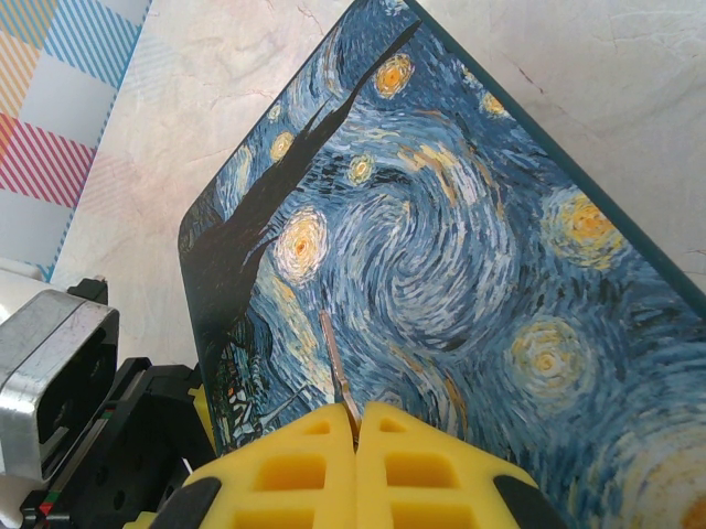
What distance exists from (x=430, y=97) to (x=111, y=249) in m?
0.406

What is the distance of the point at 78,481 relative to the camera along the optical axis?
0.143 metres

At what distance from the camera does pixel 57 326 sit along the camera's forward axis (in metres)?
0.123

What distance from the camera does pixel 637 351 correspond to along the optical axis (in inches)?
2.86

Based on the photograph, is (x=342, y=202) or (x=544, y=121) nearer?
(x=342, y=202)

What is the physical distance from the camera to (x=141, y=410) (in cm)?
17.6

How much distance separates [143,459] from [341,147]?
147mm

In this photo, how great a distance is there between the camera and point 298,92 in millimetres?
146

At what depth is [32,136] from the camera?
1.760ft

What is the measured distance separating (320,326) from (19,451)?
3.46 inches

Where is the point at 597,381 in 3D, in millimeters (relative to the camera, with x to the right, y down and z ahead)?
(44, 20, 75)

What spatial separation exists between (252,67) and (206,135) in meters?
0.065

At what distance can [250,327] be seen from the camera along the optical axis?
13.6cm

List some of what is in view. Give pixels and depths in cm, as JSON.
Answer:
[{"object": "desk", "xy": [574, 66], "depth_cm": 16.4}, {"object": "key", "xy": [333, 365], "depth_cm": 11.2}]

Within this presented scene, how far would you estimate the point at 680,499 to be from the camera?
0.066 meters

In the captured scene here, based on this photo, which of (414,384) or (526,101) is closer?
(414,384)

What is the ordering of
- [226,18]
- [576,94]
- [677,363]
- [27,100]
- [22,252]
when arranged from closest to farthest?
[677,363] < [576,94] < [226,18] < [27,100] < [22,252]

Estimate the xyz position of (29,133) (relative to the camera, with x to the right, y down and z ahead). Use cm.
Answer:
(-39.6, -16.4, 53.3)
